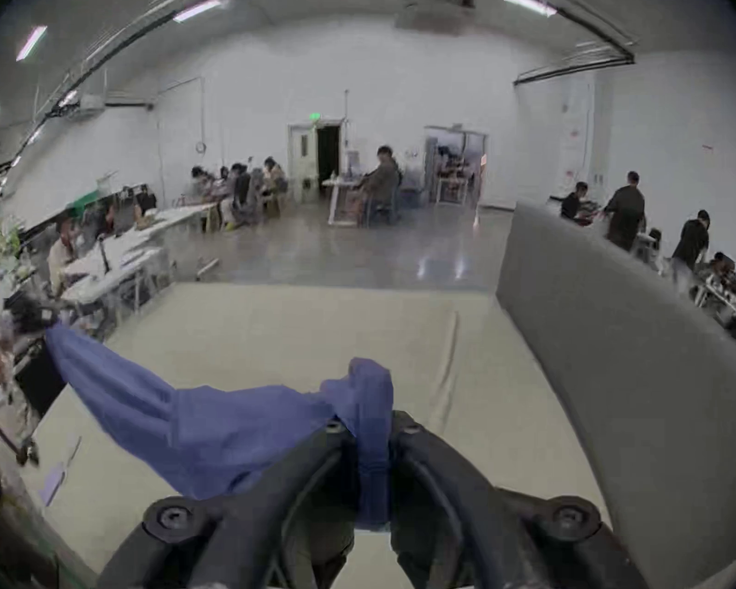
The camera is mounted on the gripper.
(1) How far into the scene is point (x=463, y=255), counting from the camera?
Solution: 343.8 cm
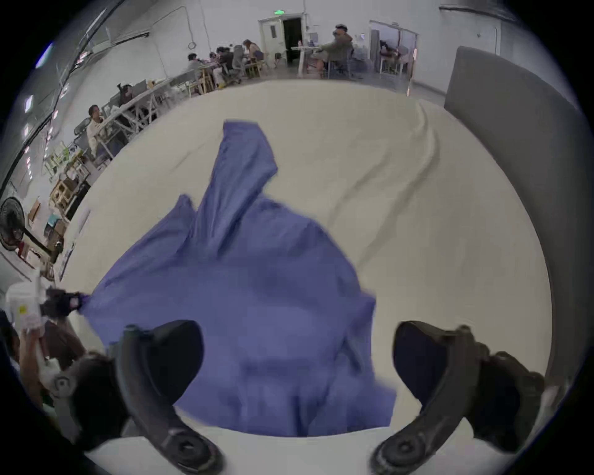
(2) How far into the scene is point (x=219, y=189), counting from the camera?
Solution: 28.8 cm
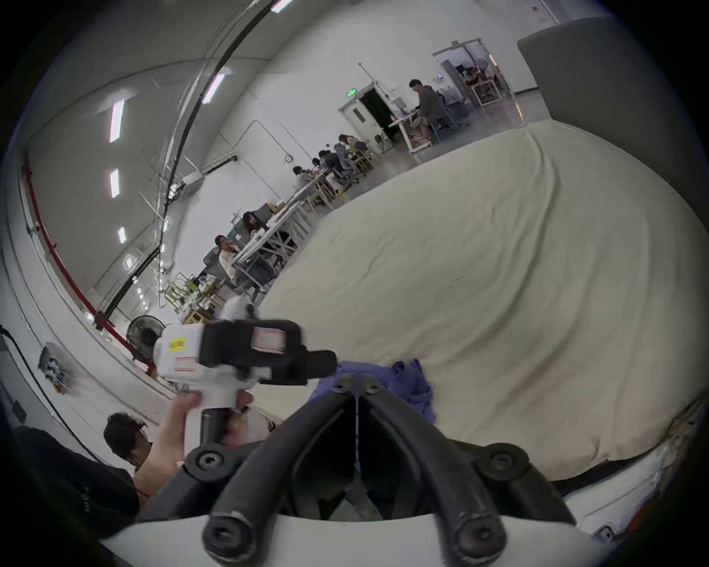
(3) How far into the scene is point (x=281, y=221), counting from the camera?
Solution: 146.8 cm
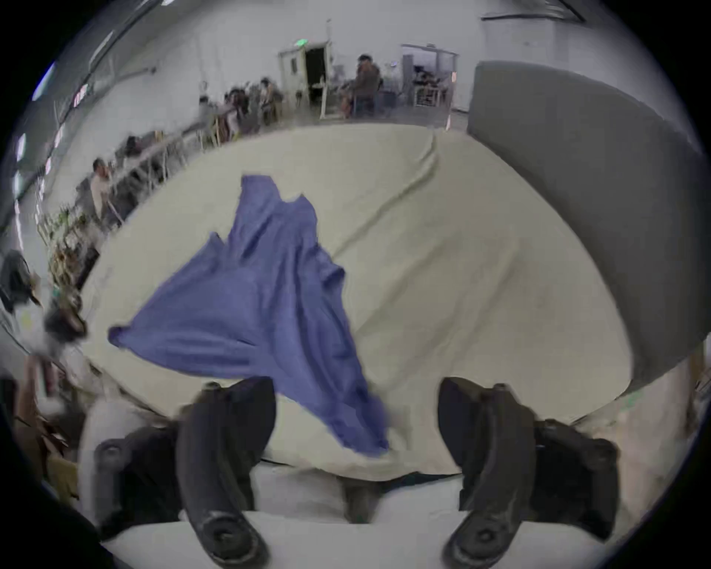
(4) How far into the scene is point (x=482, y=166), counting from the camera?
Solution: 62.8 cm
